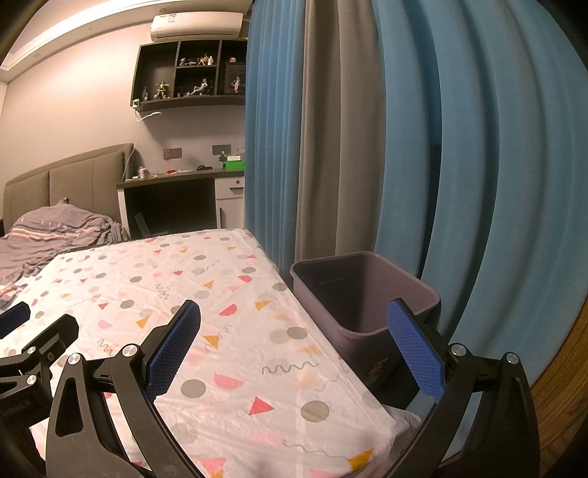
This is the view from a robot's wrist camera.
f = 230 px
The point at (241, 102) or the bin located at (352, 294): which one is nearer the camera? Answer: That would be the bin located at (352, 294).
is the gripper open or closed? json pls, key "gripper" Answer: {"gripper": "open"}
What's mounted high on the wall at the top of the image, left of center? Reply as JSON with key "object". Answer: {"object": "air conditioner"}
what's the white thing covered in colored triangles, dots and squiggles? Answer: a patterned bed cover
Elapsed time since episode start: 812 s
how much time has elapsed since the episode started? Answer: 812 s have elapsed since the episode started.
Now determine: the point at (199, 136) or the curtains located at (459, 146), which is farther from the camera? Answer: The point at (199, 136) sits farther back.
